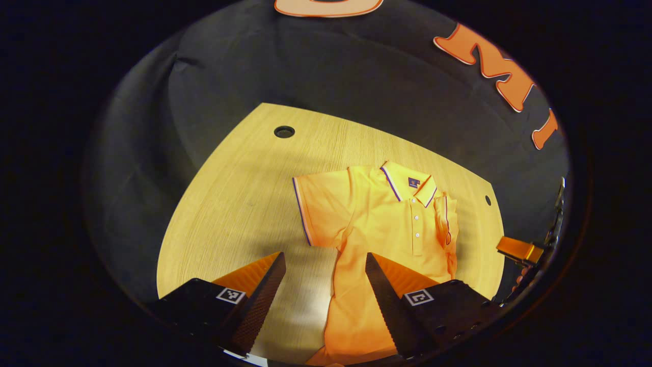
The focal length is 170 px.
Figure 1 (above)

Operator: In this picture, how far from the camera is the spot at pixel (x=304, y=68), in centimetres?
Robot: 33.2 cm
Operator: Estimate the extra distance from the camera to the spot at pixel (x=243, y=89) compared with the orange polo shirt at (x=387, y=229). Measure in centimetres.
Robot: 6.0 cm
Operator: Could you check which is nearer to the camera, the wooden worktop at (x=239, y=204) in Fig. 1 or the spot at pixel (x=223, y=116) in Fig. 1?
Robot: The wooden worktop at (x=239, y=204) in Fig. 1
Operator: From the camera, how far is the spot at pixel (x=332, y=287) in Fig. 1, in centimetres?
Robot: 21.7 cm
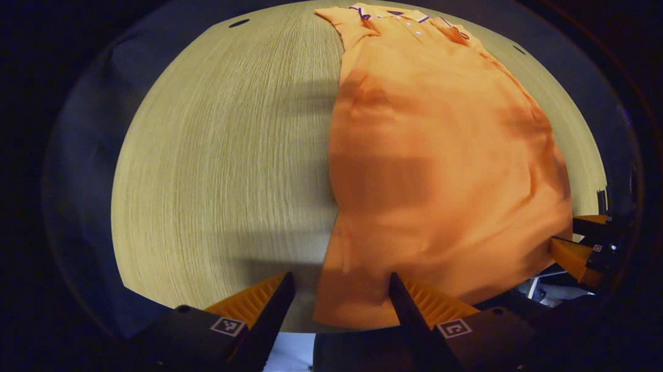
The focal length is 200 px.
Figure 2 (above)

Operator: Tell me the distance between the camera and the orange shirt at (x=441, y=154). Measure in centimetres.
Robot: 14.0 cm
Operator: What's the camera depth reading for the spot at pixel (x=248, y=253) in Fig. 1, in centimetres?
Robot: 22.1 cm
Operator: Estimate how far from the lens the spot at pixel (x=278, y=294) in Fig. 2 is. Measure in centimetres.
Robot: 10.7 cm
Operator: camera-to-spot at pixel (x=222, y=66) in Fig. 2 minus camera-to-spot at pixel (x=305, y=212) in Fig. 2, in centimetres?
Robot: 5.8 cm
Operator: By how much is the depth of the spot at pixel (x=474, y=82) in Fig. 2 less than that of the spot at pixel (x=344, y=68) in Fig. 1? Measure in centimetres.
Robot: 15.4 cm
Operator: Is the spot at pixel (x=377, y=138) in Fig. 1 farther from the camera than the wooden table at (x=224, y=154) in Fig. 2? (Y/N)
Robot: Y
